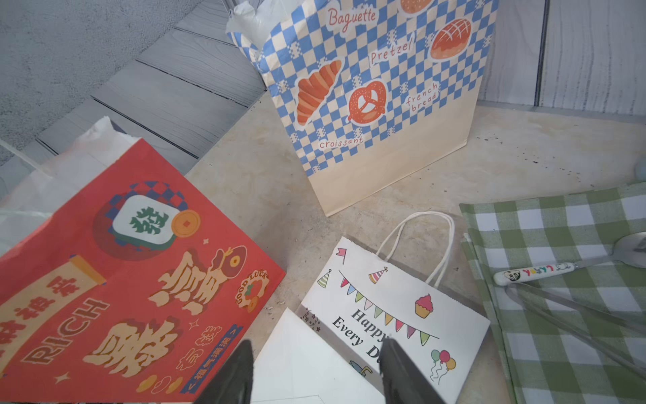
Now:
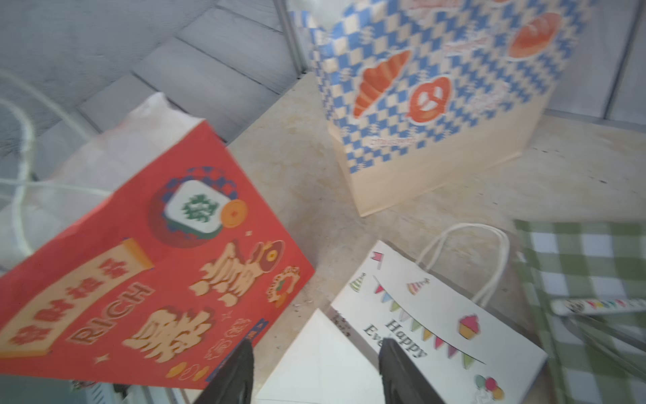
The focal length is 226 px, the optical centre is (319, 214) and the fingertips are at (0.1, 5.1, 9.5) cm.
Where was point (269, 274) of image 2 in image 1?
[234, 280]
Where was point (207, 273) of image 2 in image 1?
[166, 283]
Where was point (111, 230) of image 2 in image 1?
[56, 249]
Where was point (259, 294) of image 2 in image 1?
[227, 300]
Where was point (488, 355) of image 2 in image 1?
[442, 330]
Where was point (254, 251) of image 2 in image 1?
[214, 258]
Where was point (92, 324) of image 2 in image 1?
[47, 343]
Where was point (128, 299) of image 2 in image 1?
[82, 315]
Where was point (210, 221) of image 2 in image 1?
[161, 233]
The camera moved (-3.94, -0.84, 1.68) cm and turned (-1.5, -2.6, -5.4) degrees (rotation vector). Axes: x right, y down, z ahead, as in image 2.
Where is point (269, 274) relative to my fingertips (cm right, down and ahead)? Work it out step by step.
In image 1: (234, 280)
Lens distortion: small
Without the rotation = (234, 280) rotated by (1.5, 2.6, 5.4) degrees = (241, 265)
Disparity in x = 241 - 269 = -28 px
Pixels from centre = 241 - 319 = -78 px
Depth = (focal length · move right - pixels from centre · move ahead) / disparity = (226 · (-3.94) - (-78) · 1.68) / (-28) = (-890.44 - (-131.04)) / (-28) = -759.4 / (-28) = 27.1 cm
Right of the camera ≈ -6.0 cm
Down from the camera ≈ 6.7 cm
From the fingertips = (right, down, depth) - fingertips = (-6.0, 6.7, 27.1) - (0.1, 5.1, 9.5) = (-6.1, 1.6, 17.6) cm
Between the fingers? no
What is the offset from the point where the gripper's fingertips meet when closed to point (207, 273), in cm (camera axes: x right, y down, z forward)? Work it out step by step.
In image 1: (166, 283)
Lens distortion: small
Without the rotation = (166, 283) rotated by (1.5, 2.6, 5.4) degrees = (176, 261)
Disparity in x = 176 - 207 = -31 px
Pixels from centre = 176 - 319 = -143 px
Depth = (focal length · move right - pixels from centre · move ahead) / disparity = (226 · (-3.94) - (-143) · 1.68) / (-31) = (-890.44 - (-240.24)) / (-31) = -650.2 / (-31) = 21.0 cm
Right of the camera ≈ -10.3 cm
Down from the camera ≈ 5.0 cm
From the fingertips = (right, down, depth) - fingertips = (-10.3, 5.0, 21.0) - (0.1, 5.1, 9.5) = (-10.4, -0.1, 11.5) cm
Between the fingers? no
